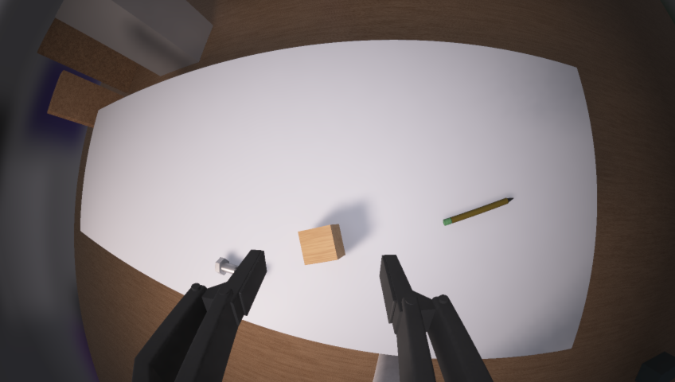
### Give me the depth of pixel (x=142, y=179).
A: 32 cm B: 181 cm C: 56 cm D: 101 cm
C: 56 cm

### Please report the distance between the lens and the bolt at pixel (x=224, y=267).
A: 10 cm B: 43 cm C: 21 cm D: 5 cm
B: 43 cm

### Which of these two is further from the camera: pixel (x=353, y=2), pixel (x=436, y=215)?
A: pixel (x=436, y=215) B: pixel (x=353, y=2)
B: pixel (x=353, y=2)

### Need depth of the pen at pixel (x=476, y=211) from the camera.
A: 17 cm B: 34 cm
B: 34 cm

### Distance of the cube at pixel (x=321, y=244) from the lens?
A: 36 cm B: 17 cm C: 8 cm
A: 36 cm

